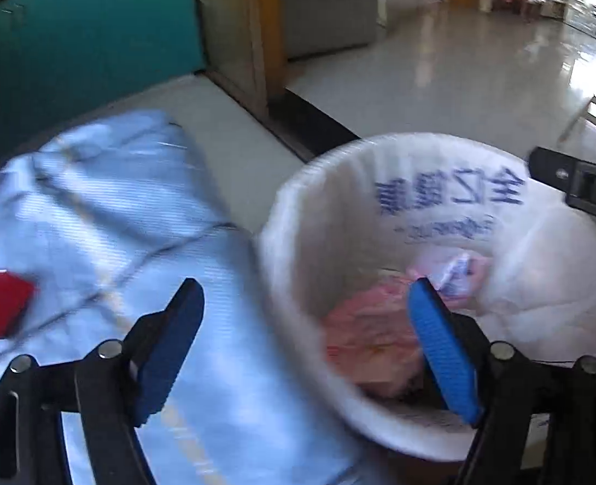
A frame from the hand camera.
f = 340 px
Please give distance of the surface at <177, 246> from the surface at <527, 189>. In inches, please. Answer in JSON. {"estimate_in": 12.0}
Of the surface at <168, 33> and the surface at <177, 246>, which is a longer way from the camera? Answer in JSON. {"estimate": "surface at <168, 33>"}
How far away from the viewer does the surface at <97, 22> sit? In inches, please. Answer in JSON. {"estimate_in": 40.5}
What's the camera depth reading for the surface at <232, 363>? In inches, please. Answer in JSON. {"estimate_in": 6.1}
